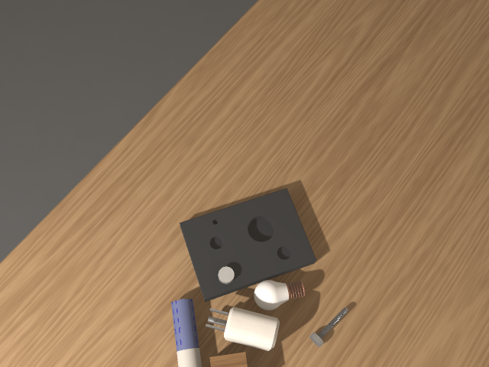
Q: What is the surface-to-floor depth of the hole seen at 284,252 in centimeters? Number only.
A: 0.4
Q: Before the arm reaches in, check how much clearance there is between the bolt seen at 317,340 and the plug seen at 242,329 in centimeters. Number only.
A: 2.9
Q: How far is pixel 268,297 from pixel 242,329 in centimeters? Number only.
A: 3.7
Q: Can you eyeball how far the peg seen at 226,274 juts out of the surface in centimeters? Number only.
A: 0.6
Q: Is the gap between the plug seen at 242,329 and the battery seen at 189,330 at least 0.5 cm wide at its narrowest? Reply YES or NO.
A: YES.
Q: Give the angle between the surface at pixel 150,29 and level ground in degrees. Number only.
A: 0
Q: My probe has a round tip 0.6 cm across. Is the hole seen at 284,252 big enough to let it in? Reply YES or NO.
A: YES.
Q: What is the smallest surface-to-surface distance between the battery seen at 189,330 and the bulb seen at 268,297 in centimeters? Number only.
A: 5.1
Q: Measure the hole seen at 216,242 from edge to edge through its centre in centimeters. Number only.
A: 1.1
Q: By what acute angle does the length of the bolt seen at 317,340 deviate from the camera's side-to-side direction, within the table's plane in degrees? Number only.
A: 43
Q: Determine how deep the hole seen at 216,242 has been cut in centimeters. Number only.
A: 0.4
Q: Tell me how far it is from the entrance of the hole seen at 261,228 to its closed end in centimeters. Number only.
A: 0.8
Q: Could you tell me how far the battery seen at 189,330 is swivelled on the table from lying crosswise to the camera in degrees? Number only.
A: 81
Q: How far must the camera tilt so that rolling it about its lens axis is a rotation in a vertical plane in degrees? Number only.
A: 69
